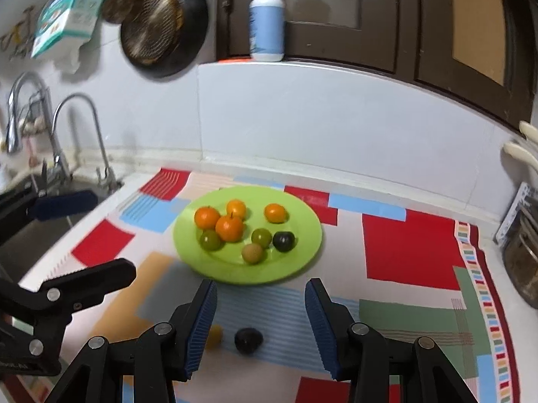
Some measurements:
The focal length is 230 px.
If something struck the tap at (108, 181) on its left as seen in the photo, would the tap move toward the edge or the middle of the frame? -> The middle
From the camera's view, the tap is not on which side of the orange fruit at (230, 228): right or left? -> Right
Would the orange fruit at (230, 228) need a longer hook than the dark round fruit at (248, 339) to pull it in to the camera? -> Yes
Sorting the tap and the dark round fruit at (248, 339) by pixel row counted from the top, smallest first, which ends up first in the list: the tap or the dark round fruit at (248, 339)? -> The tap
